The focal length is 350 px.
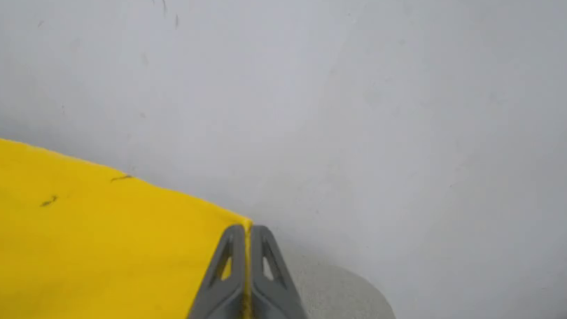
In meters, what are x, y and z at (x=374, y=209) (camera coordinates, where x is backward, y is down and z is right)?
(-0.568, 0.081, 0.147)

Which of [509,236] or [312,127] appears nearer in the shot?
[312,127]

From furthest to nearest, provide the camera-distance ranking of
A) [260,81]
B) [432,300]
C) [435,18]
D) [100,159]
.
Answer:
[432,300] > [100,159] > [260,81] > [435,18]

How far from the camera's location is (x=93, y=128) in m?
0.534

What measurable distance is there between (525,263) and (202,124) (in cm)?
59.1

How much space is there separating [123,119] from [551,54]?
0.557 m

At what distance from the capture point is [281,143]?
0.520m

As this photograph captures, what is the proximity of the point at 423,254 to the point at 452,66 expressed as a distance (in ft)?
1.060

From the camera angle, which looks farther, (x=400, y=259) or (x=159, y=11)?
(x=400, y=259)

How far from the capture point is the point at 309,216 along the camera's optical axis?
23.17 inches

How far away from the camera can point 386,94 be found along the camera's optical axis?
47.1cm

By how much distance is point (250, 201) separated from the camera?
0.582 m

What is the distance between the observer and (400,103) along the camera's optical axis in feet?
1.559

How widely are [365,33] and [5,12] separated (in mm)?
465

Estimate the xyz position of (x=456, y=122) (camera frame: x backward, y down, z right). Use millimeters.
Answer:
(-483, -47, 224)

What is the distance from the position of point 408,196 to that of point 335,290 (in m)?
0.186

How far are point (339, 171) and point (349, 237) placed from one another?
5.47 inches

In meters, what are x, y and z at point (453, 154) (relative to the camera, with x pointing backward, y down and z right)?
(-0.506, -0.005, 0.235)

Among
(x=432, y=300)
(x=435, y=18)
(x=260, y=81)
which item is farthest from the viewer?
(x=432, y=300)

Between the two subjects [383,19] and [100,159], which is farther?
[100,159]

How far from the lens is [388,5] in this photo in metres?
0.420

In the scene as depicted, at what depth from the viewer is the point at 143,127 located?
52.6 centimetres

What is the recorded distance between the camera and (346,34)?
1.438 feet
